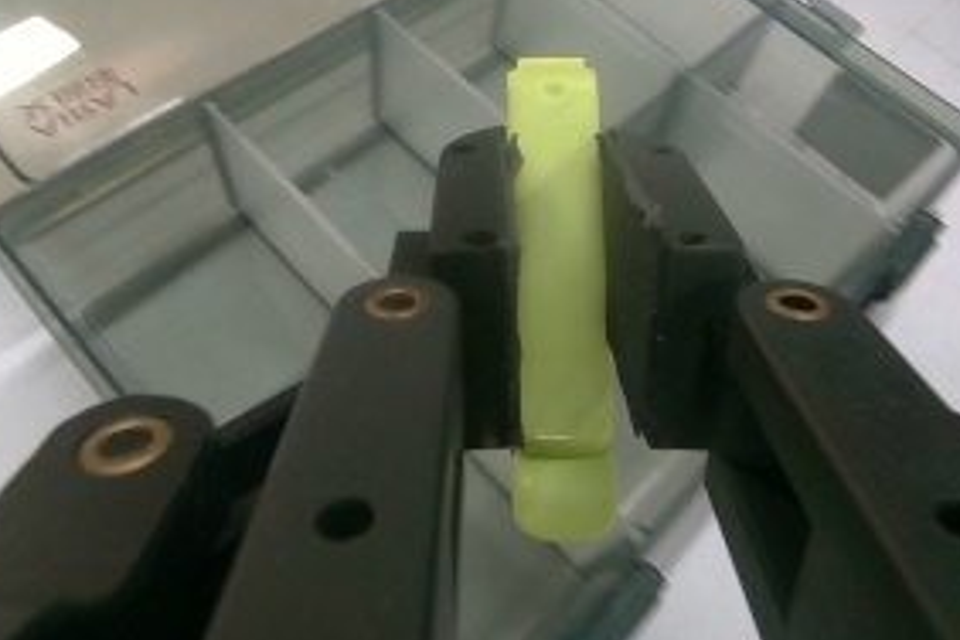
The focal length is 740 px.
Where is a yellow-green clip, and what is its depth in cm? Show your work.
Position in the image: (560, 280)
Edge pixels: (557, 58), (565, 538)
Size in pixels = sqrt((565 - 557)^2 + (538 - 58)^2) = 480 px
Physical size: about 7.5 cm
Depth = focal length * physical size / size in pixels = 740 * 7.5 / 480 = 11.6 cm
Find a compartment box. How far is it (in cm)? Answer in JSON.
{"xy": [301, 212], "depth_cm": 15.5}
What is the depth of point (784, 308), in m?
0.081
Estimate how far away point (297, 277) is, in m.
0.187
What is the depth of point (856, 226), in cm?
17.9
